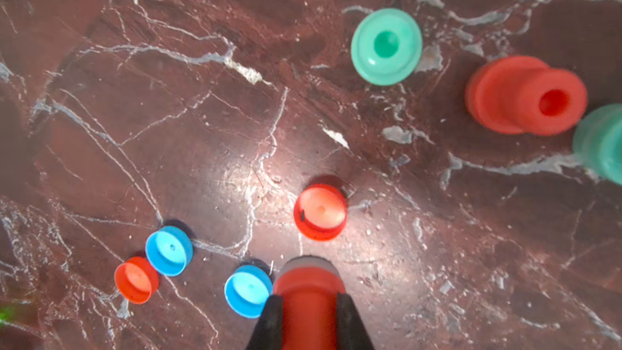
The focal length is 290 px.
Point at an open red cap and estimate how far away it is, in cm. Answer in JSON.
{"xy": [319, 212], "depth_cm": 14.2}
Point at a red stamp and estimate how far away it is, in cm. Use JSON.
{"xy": [307, 336], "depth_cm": 7.7}
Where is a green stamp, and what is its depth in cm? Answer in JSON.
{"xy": [385, 45], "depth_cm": 8.9}
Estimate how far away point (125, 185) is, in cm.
17.2
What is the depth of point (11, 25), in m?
0.166
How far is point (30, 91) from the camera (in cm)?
17.3
